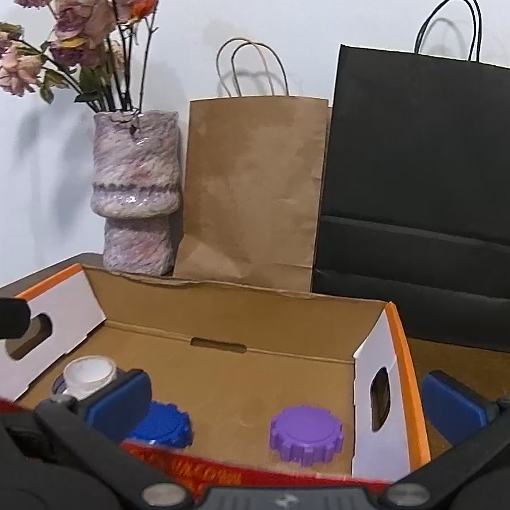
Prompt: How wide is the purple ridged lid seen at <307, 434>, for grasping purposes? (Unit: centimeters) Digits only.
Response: 5.3

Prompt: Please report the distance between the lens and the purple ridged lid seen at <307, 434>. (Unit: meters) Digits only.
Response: 0.279

